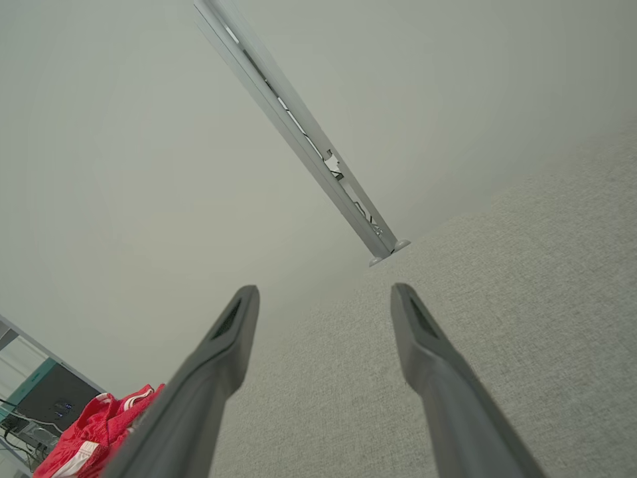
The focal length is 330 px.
<question>nearer the camera? the dark box near column 39, row 398 or the spot at column 251, row 408</question>
<answer>The spot at column 251, row 408</answer>
<question>nearer the camera? the spot at column 351, row 439 or the spot at column 188, row 338</question>
<answer>The spot at column 351, row 439</answer>
<question>nearer the camera? the spot at column 444, row 130 or the spot at column 552, row 401</question>
<answer>The spot at column 552, row 401</answer>
<question>nearer the camera? the spot at column 620, row 342 or the spot at column 48, row 196</question>
<answer>The spot at column 620, row 342</answer>
